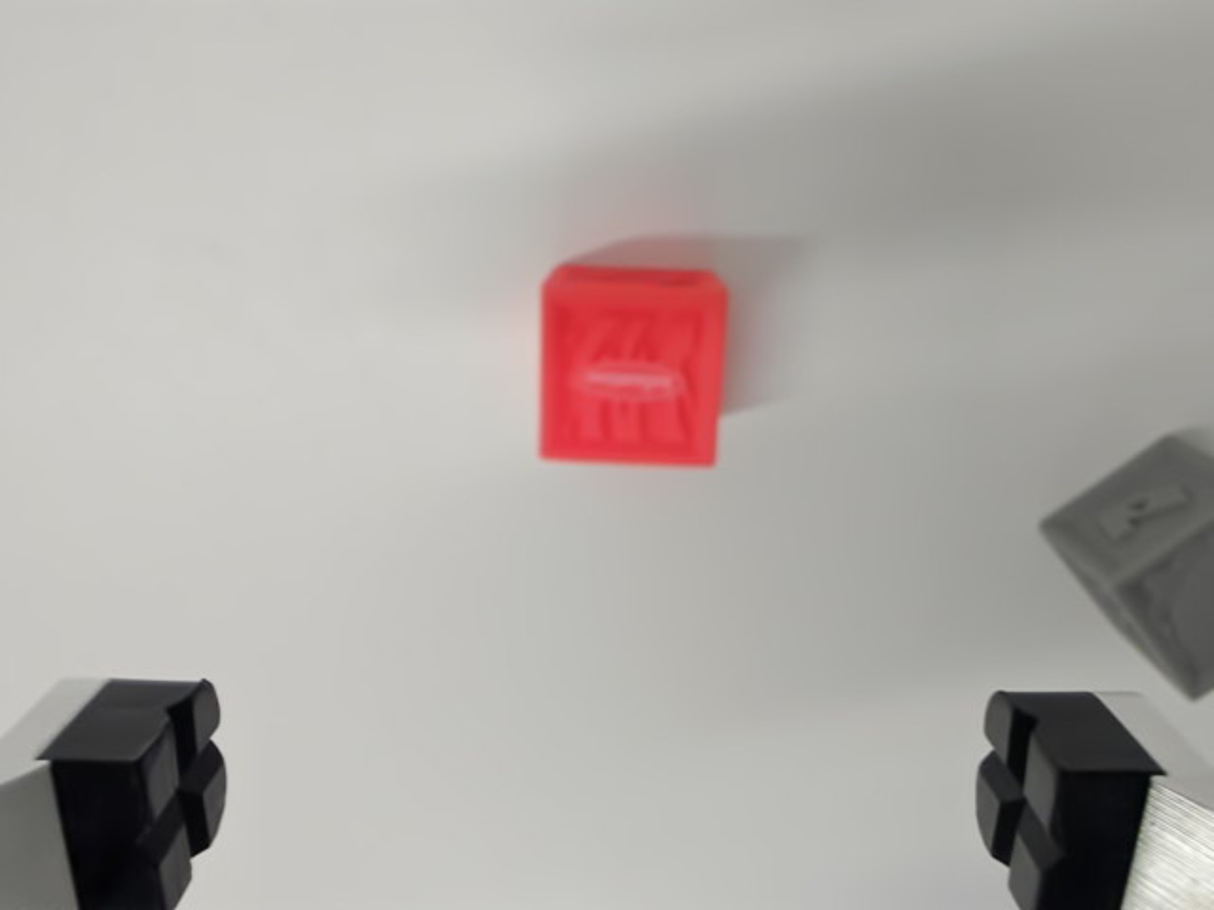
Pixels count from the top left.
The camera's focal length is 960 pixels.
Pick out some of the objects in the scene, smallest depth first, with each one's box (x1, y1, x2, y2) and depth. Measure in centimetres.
- red cube: [541, 265, 728, 464], 28.2 cm
- gray cube: [1041, 436, 1214, 698], 30.7 cm

